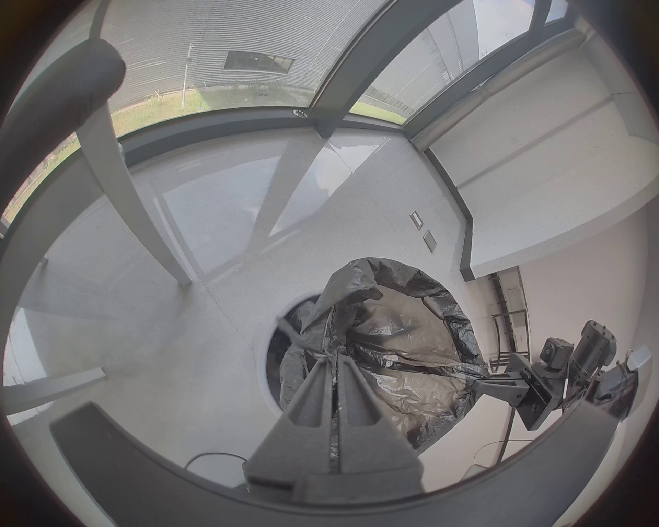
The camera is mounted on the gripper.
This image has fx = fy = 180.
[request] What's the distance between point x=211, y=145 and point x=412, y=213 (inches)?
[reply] 44.2 inches.
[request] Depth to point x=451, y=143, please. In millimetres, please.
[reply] 1617 millimetres.
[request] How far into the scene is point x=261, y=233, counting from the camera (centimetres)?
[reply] 50.1 centimetres.
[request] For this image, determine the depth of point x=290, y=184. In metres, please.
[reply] 0.611 metres.
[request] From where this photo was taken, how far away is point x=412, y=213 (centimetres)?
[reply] 106.6 centimetres.
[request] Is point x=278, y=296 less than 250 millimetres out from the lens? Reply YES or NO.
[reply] NO.
